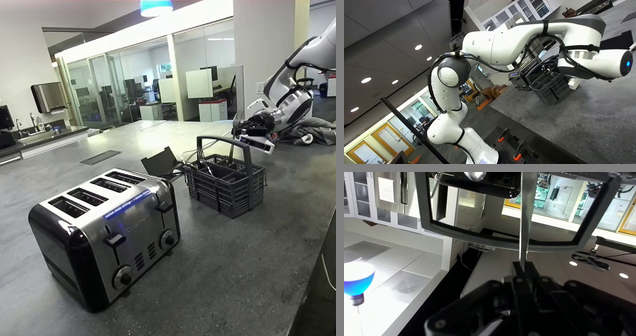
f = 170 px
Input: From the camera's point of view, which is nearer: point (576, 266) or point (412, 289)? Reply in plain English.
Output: Pretty sure it's point (412, 289).
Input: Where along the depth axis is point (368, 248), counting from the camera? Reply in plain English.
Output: Point (368, 248) sits about 3.2 m away.
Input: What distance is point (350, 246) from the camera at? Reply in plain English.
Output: Around 3.2 m.
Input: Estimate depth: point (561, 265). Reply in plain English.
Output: Its depth is about 3.7 m.
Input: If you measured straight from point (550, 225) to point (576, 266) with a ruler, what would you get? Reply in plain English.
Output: Around 1.6 m, point to point.
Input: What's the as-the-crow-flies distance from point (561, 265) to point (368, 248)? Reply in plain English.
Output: About 4.0 m.
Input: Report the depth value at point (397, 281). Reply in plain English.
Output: Its depth is about 2.6 m.
